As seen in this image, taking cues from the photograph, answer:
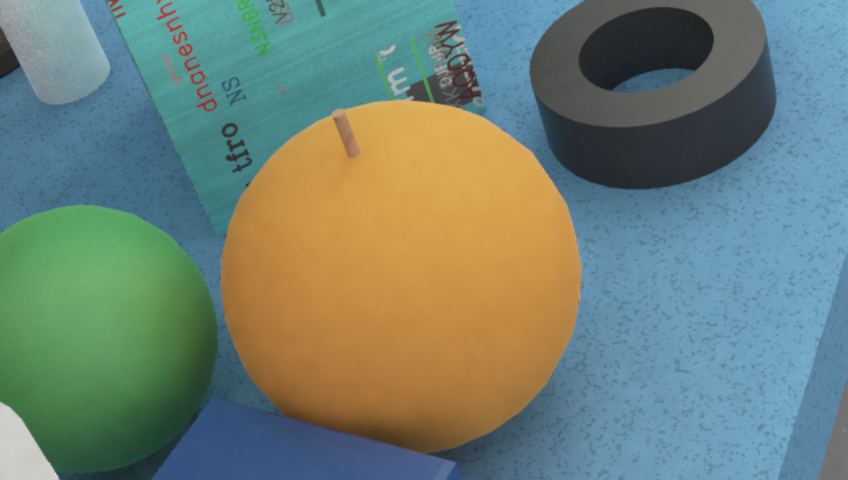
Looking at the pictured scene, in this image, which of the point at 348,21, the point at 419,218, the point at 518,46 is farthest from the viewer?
the point at 518,46

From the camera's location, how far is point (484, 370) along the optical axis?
33.5 centimetres

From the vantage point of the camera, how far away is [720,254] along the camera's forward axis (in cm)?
39.2

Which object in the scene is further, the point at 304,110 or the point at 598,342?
the point at 304,110

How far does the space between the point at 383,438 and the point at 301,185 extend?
0.167 feet

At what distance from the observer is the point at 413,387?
333 millimetres

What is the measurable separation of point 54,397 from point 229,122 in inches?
3.66

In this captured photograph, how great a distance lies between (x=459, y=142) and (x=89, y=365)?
0.281 feet

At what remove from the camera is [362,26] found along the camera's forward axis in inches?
16.59

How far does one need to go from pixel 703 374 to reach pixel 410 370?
0.070 m

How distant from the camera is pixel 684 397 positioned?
36.5 centimetres

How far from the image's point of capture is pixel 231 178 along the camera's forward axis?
0.432 meters

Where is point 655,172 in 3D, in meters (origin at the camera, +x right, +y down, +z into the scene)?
(0.053, -0.015, 0.409)

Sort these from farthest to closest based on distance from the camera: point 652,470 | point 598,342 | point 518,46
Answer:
point 518,46, point 598,342, point 652,470

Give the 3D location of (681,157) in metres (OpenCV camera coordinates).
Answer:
(0.058, -0.019, 0.406)

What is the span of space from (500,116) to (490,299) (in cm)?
12.4

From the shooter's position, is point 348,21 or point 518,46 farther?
point 518,46

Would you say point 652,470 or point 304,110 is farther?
point 304,110

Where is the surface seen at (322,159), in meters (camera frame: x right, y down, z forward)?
(-0.019, -0.015, 0.343)

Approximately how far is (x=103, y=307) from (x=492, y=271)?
0.081 m

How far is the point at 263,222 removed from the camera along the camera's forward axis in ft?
1.122

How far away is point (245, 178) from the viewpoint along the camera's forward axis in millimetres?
434

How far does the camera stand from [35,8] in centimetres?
48.1
